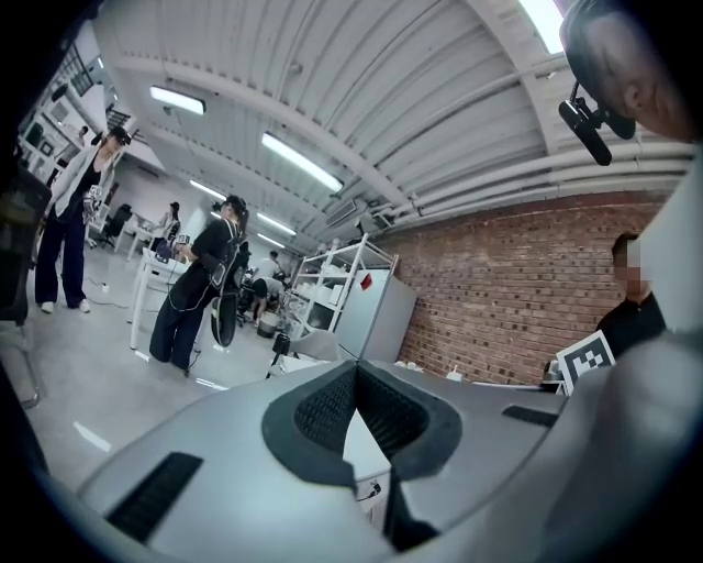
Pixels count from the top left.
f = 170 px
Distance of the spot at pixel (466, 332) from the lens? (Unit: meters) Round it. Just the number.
1.28
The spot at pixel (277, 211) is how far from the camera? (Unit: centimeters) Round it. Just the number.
416
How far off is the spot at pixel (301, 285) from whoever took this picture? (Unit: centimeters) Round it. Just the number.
354
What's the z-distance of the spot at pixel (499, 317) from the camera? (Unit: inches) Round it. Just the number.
43
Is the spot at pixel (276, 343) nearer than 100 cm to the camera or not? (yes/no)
no
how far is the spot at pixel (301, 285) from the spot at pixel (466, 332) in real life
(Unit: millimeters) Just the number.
3139
